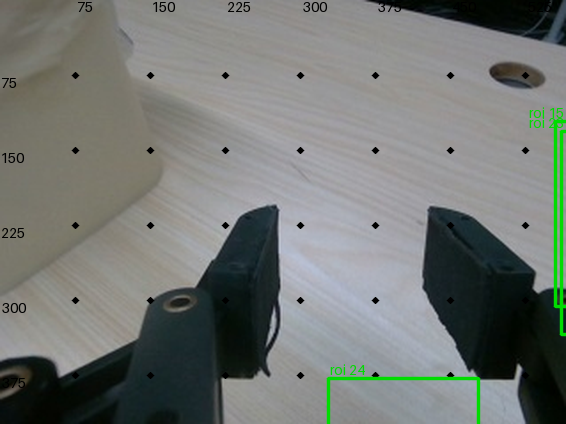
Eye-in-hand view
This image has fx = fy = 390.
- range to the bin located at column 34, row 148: 20.4cm
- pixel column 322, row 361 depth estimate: 18.7cm
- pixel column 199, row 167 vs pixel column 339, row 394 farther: pixel column 199, row 167
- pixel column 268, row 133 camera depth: 30.8cm
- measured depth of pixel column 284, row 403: 17.6cm
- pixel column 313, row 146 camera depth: 29.4cm
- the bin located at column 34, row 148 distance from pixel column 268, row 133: 15.7cm
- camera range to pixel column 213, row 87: 36.1cm
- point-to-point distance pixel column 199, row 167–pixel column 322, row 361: 16.6cm
